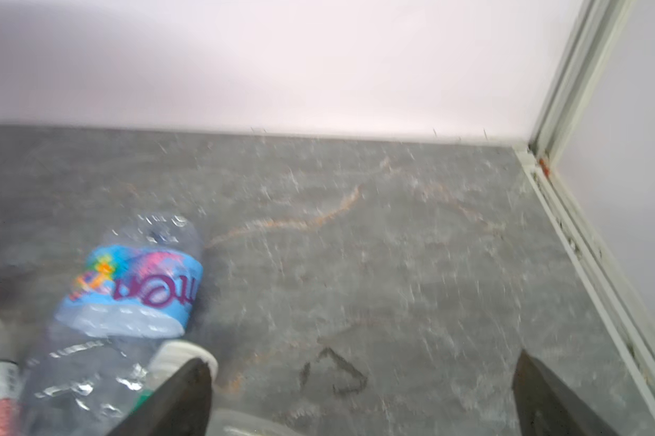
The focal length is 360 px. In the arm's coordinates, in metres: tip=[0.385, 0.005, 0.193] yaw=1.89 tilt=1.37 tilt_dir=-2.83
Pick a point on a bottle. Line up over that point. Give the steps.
Bottle: pixel (126, 307)
Going straight down, the gripper lands: below the picture
Offset right in the picture ≈ -0.163 m
Offset up in the picture ≈ 0.100 m
Picture right, in the arm's axes = (cos(yaw), sin(yaw)) = (cos(1.89), sin(1.89)) = (-0.314, 0.949)
Picture up, in the arm's axes = (-sin(yaw), cos(yaw)) = (-0.949, -0.314)
Move = offset right * picture right + offset up * picture up = -0.163 * (-0.314, 0.949) + 0.100 * (-0.949, -0.314) = (-0.044, -0.186) m
New position = tip + move = (0.385, 0.005) + (-0.044, -0.186) = (0.341, -0.181) m
Distance to move = sqrt((-0.044)^2 + (-0.186)^2) = 0.191 m
Lined up before moving (within 0.02 m)? 0.191 >= 0.02, so no
